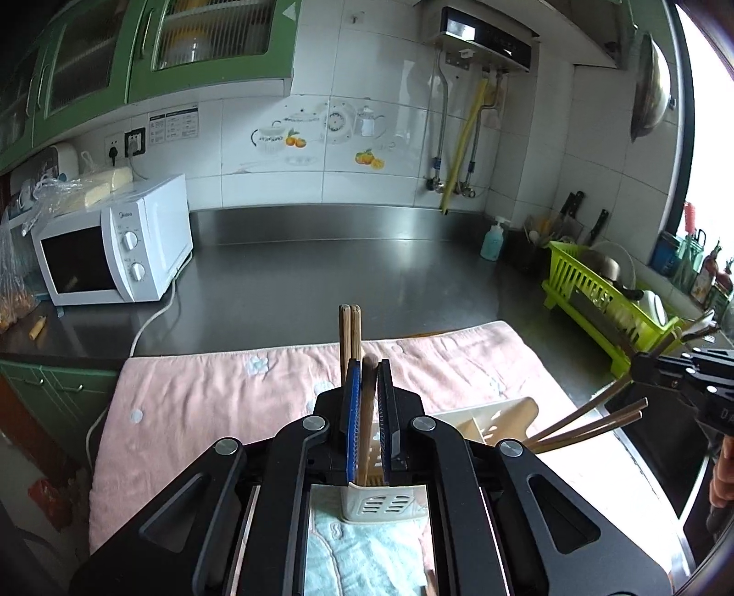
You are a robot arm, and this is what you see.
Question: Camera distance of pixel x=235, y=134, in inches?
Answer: 26.8 inches.

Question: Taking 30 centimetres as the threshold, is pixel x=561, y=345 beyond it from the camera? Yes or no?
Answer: Yes.

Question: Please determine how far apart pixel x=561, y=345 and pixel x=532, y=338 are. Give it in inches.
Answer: 3.4 inches.

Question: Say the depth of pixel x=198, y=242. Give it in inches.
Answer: 31.7 inches.

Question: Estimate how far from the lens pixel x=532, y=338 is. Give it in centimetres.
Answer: 59.1 centimetres.

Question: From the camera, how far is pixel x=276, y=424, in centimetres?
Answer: 34.3 centimetres.

